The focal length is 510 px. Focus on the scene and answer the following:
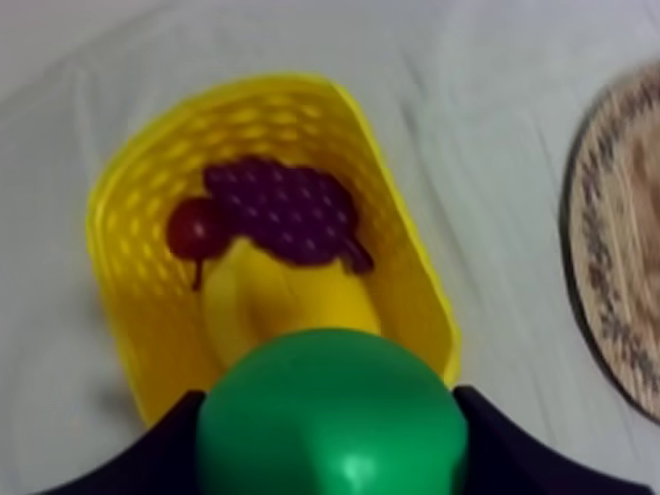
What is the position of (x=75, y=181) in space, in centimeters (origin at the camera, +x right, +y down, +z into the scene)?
(-24.0, -6.4, 43.8)

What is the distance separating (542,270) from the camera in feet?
1.23

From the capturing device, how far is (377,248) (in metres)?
0.35

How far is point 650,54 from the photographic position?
372 millimetres

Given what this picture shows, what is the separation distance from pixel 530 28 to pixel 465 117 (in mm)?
111

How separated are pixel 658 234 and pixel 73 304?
51.7cm

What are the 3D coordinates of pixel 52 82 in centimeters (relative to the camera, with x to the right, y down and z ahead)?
(-28.9, -17.4, 45.5)

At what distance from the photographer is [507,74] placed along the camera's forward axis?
39.6 centimetres

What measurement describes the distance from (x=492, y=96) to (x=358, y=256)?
17.7cm

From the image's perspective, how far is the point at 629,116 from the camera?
369 millimetres

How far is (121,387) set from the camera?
1.350 feet

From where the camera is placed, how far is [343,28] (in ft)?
1.37

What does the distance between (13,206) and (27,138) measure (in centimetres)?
7.2

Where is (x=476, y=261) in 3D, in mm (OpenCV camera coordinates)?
(113, 11, 384)

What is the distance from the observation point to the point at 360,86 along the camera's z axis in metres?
0.41

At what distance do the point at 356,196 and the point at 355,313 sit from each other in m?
0.09

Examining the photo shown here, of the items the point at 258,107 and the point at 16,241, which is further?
the point at 16,241

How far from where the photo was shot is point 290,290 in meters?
0.38

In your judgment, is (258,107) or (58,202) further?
(58,202)

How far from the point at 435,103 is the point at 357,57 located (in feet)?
0.25

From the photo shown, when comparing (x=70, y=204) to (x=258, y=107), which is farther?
(x=70, y=204)
